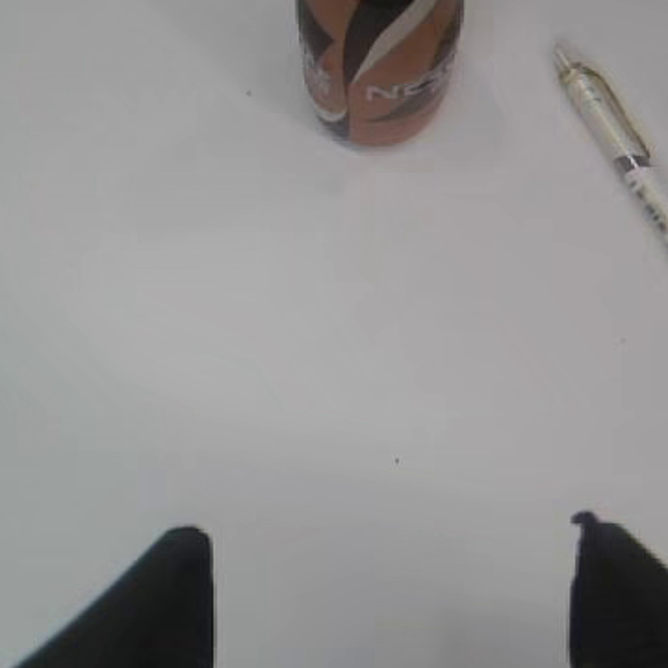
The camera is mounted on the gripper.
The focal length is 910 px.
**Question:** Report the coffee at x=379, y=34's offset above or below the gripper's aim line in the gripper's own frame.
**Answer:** Up 6.3 cm.

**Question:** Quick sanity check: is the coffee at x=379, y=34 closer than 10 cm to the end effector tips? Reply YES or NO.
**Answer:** NO.

